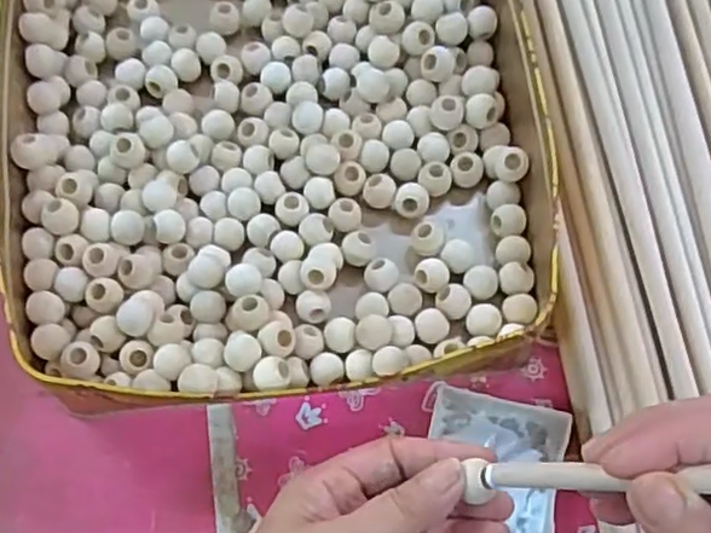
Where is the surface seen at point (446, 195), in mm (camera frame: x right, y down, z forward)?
(52, -40, 461)

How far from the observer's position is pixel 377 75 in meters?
0.469

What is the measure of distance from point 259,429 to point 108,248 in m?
0.126

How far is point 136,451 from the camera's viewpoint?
0.407 m

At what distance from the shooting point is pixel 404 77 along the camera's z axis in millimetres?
479

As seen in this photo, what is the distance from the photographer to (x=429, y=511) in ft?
0.998

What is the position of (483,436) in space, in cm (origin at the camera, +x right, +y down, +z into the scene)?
(6.8, 9.3, 41.0)

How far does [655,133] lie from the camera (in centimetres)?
44.6

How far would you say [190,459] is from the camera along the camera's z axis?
0.405 meters

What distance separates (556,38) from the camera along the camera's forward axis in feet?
1.524

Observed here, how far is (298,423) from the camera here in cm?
41.5

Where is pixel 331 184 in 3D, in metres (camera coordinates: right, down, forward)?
(-0.015, -0.046, 0.454)

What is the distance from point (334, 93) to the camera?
48.3cm

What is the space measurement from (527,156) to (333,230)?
0.380 feet

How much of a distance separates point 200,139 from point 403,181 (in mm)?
121

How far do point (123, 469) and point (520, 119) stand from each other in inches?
11.80

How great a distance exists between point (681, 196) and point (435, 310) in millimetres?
144

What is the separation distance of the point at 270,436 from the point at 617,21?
0.315 meters
